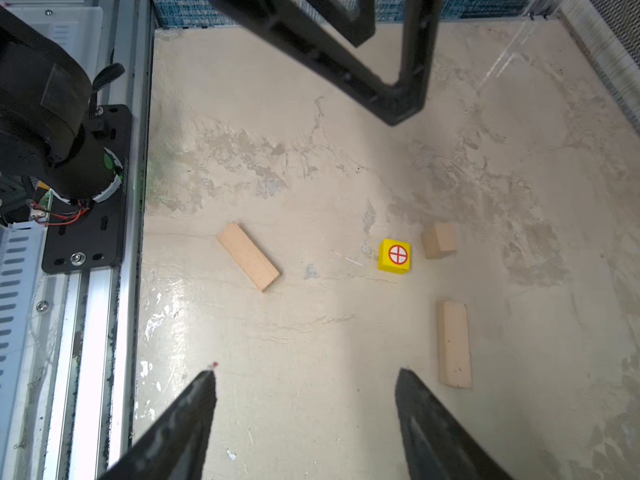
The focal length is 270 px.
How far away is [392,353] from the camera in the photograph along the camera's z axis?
0.279 m

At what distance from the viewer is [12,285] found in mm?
250

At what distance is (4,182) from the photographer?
281mm

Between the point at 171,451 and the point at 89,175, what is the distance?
0.289 meters

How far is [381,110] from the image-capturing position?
0.105 m

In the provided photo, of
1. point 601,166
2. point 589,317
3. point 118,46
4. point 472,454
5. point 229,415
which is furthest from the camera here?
point 601,166

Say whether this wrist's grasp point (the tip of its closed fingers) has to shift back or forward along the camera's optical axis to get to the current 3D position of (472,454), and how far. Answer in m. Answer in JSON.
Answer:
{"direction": "back", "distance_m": 0.031}

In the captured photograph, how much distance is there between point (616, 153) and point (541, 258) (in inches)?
9.01

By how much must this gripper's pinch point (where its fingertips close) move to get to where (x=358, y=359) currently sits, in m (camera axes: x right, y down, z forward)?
(0.043, 0.062, 0.178)

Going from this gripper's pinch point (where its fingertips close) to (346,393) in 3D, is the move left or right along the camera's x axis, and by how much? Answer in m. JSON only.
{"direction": "right", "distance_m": 0.030}

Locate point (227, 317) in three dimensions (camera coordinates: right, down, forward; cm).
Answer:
(-9.4, 7.3, 27.0)

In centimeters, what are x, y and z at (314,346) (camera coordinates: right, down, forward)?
(-0.6, 9.9, 27.1)

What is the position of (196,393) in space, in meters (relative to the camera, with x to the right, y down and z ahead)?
(-0.037, 0.043, 0.080)

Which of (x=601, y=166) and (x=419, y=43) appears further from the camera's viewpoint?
(x=601, y=166)

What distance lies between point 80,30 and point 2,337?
39.1 cm

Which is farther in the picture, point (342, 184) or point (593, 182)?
point (593, 182)

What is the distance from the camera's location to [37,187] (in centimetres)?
28.4

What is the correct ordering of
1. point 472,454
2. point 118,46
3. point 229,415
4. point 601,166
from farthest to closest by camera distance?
1. point 601,166
2. point 118,46
3. point 229,415
4. point 472,454

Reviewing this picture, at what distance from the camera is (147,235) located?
0.285m

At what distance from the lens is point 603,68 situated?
1.546ft

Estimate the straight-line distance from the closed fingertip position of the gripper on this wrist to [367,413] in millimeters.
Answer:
199

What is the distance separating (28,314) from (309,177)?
1.019ft

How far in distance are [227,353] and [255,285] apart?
0.066 metres

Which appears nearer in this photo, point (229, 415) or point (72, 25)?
point (229, 415)

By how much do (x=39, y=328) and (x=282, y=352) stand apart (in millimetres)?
228

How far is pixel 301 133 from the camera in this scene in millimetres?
357

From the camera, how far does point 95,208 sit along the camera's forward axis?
10.94 inches
